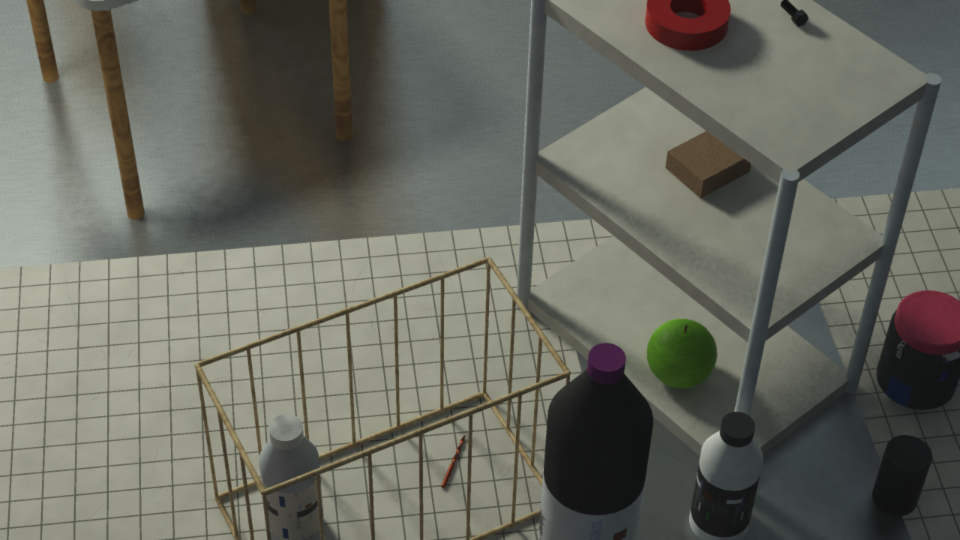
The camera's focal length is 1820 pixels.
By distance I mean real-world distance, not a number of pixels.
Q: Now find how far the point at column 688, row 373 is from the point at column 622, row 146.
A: approximately 0.2 m
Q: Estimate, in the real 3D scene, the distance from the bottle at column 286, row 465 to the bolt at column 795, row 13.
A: approximately 0.6 m
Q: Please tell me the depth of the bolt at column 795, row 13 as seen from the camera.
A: approximately 1.6 m
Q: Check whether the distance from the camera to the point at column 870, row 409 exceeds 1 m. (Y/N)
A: Y
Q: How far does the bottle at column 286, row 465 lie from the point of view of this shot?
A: approximately 1.6 m
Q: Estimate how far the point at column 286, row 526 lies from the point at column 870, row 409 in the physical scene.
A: approximately 0.6 m
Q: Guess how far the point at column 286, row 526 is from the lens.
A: approximately 1.7 m
